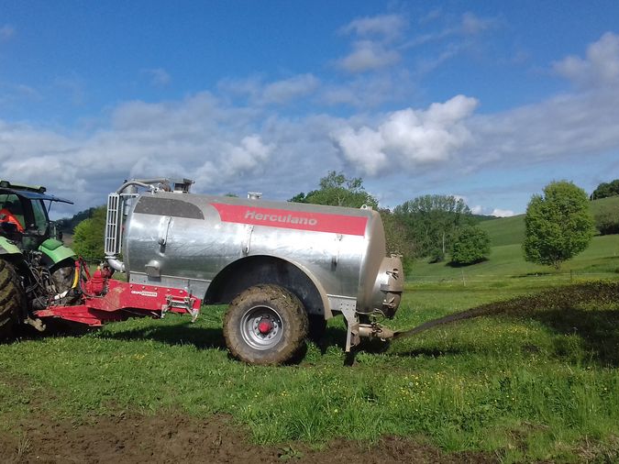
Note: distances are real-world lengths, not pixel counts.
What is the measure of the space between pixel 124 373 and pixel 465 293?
27903 mm

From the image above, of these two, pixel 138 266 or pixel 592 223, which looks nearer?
pixel 138 266

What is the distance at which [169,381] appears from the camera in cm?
679

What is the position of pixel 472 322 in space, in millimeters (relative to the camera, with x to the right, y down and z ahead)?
(2959, 1644, 10413)

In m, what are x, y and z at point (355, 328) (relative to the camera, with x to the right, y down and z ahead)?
(0.65, 1.38, 8.09)

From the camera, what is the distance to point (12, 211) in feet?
33.0

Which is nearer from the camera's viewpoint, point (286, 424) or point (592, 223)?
point (286, 424)

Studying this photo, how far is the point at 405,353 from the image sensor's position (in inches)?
356

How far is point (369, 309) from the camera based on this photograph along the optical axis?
858cm

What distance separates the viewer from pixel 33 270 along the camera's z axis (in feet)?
31.5

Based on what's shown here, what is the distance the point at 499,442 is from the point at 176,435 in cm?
282

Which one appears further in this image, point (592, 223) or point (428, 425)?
point (592, 223)

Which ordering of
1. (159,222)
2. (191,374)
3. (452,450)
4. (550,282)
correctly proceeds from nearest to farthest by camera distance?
(452,450), (191,374), (159,222), (550,282)

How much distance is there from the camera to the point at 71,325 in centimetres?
1041

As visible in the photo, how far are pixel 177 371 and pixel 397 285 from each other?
11.6ft

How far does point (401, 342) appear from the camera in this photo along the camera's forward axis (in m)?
9.69

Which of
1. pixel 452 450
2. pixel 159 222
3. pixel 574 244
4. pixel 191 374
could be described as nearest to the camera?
pixel 452 450

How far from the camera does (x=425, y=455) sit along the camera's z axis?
4692mm

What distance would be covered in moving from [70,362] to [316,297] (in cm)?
362

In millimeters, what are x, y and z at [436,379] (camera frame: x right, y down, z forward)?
(1384, 1618, 6265)

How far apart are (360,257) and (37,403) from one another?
450 centimetres

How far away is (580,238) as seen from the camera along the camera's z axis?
5995cm

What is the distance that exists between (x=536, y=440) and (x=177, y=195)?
6120 millimetres
